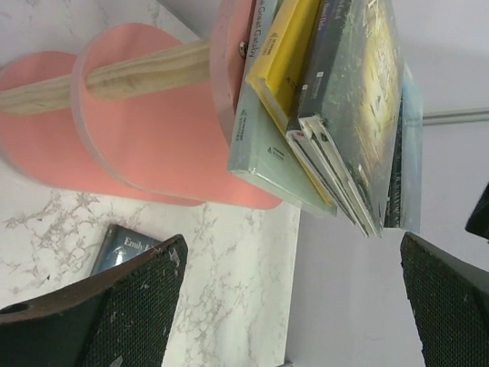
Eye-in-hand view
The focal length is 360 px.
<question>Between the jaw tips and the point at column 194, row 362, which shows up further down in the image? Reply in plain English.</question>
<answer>In the image, the point at column 194, row 362 appears further down.</answer>
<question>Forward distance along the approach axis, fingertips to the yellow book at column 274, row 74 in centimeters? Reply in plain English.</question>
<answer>The fingertips would come level with the yellow book at column 274, row 74 after a forward move of 11.3 cm.</answer>
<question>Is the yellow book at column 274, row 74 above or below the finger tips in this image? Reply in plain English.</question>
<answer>The yellow book at column 274, row 74 appears above the finger tips in the image.</answer>
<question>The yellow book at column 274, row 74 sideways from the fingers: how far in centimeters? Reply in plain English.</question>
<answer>The left/right displacement of the yellow book at column 274, row 74 relative to the tool tip is 1.1 cm left.</answer>
